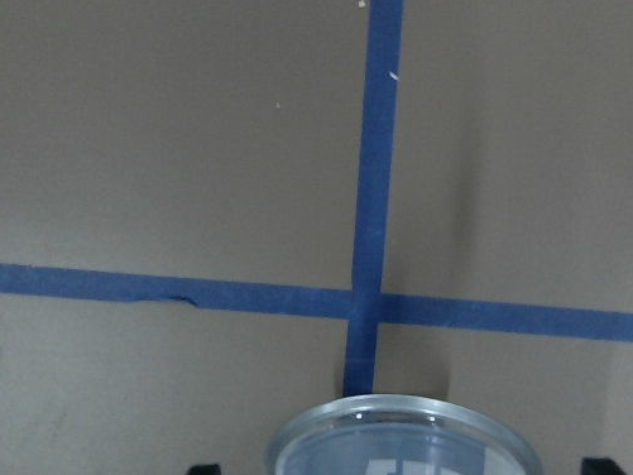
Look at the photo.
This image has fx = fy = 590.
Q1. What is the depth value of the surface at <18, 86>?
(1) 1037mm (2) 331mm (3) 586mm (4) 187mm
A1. 4

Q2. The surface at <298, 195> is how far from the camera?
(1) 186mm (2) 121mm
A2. 1

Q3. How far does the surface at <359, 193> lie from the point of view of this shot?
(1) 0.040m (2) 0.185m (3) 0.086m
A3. 2

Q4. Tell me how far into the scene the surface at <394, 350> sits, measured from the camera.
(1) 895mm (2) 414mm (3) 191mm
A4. 3

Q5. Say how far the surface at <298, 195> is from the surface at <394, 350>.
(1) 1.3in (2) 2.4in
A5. 2

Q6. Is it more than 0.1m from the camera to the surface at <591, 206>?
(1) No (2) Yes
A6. 2

